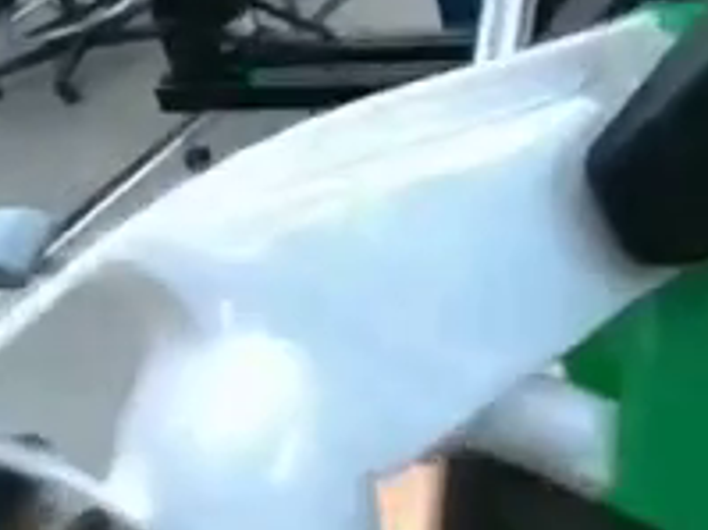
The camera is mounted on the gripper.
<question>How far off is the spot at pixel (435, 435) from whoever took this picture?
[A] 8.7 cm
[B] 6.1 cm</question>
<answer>[A] 8.7 cm</answer>
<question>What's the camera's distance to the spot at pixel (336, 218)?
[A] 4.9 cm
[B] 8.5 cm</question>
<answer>[B] 8.5 cm</answer>
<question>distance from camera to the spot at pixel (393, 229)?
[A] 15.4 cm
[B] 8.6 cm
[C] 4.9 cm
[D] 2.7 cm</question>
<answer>[B] 8.6 cm</answer>
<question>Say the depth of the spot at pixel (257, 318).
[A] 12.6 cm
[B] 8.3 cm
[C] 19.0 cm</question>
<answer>[B] 8.3 cm</answer>
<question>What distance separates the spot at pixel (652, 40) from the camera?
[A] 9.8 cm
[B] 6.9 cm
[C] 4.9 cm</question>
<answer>[A] 9.8 cm</answer>
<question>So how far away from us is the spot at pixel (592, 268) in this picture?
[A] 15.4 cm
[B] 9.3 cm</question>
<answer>[B] 9.3 cm</answer>
